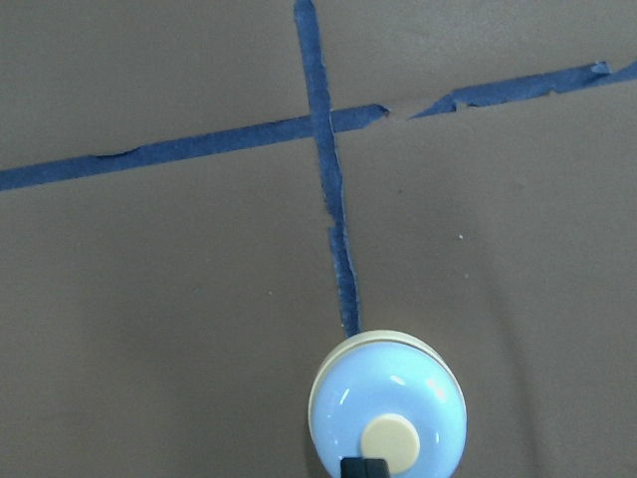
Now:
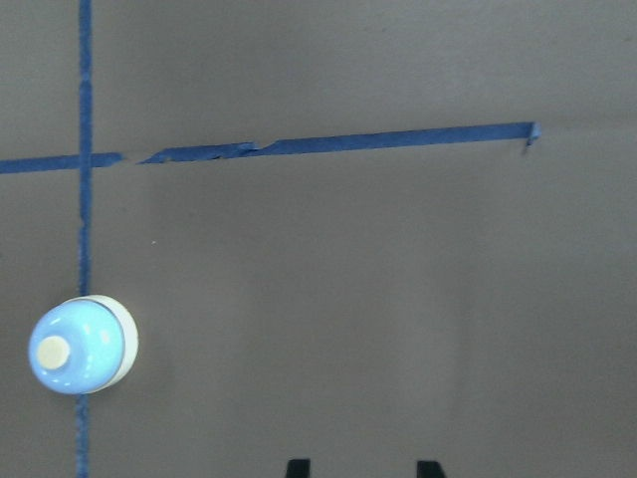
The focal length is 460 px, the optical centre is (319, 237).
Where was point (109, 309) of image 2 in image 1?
[424, 350]
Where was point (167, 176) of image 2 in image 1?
[466, 131]
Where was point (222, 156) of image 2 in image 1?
[553, 89]
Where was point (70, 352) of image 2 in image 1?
[419, 436]
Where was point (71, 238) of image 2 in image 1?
[317, 247]
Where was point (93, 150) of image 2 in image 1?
[332, 106]
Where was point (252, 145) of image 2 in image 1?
[602, 68]
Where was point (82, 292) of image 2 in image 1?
[351, 329]
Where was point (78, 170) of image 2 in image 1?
[312, 140]
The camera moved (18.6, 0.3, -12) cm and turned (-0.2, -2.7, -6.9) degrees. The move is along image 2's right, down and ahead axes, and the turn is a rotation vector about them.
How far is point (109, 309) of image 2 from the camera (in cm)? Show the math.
Match in image 1: (424, 350)
Lens distortion: small
Corrected for the turn = (424, 350) rotated by (0.2, 2.7, 6.9) degrees = (432, 363)
Disparity in x = 432 - 109 = 323 px
Pixels from centre = 432 - 319 = 113 px
Depth = (focal length * move right - pixels from centre * move ahead) / disparity = (460 * 18.6 - 113 * (-12)) / 323 = (8556 - (-1356)) / 323 = 9912 / 323 = 30.7 cm
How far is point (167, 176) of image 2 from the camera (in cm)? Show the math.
Match in image 1: (466, 131)
Lens distortion: small
Corrected for the turn = (466, 131) rotated by (0.2, 2.7, 6.9) degrees = (502, 148)
Disparity in x = 502 - 167 = 335 px
Pixels from centre = 502 - 319 = 183 px
Depth = (focal length * move right - pixels from centre * move ahead) / disparity = (460 * 18.6 - 183 * (-12)) / 335 = (8556 - (-2196)) / 335 = 10752 / 335 = 32.1 cm
